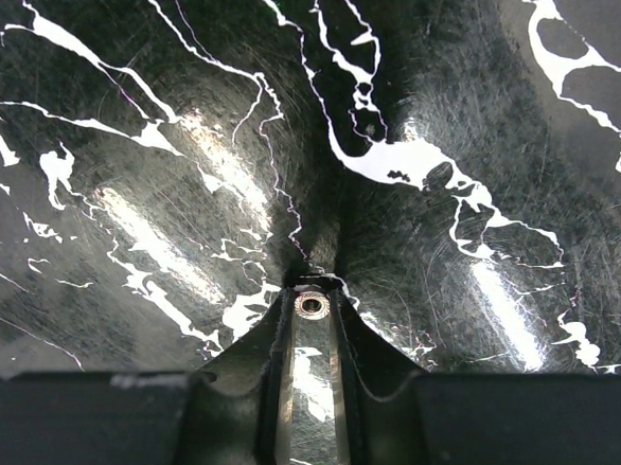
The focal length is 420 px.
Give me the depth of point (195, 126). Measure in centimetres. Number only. 11.7
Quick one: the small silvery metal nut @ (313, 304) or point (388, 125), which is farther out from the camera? small silvery metal nut @ (313, 304)
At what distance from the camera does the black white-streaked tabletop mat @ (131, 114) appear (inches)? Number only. 4.6
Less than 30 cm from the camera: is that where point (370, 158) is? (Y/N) Y
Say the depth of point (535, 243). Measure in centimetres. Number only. 13.2
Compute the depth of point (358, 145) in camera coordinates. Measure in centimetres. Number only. 11.8
